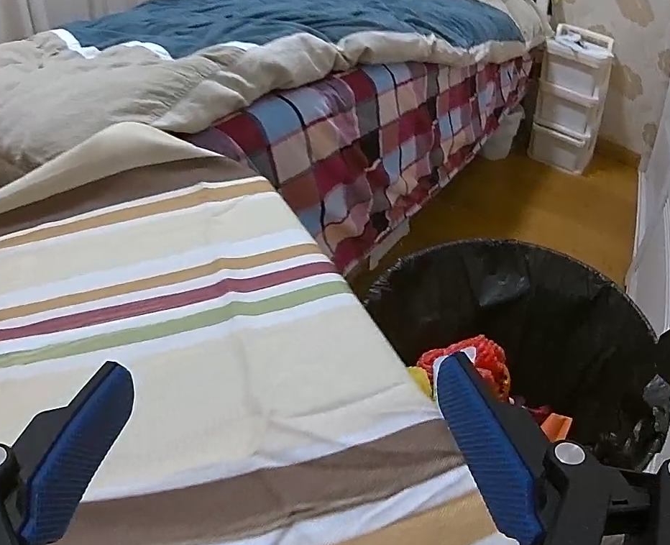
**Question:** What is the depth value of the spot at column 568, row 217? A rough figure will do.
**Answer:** 1425 mm

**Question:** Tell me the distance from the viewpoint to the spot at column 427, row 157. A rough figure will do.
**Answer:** 952 mm

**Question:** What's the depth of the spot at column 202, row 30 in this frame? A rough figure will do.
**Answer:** 657 mm

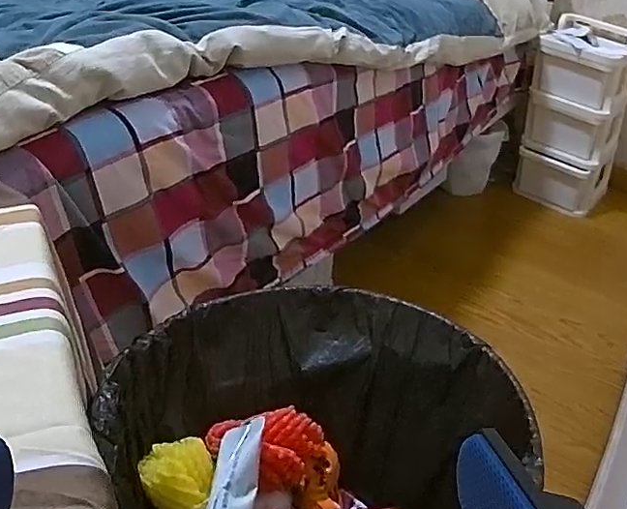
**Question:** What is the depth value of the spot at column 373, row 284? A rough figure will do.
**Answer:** 1418 mm

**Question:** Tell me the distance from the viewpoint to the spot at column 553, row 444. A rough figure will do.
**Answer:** 1024 mm

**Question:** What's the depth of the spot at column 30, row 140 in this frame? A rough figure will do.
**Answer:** 543 mm

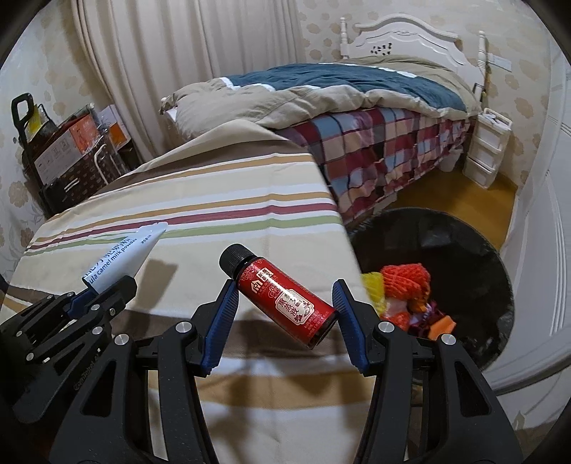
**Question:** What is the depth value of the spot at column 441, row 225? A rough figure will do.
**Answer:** 297 mm

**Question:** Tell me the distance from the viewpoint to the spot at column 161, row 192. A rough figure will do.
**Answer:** 293 mm

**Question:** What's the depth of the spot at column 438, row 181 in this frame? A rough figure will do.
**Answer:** 1239 mm

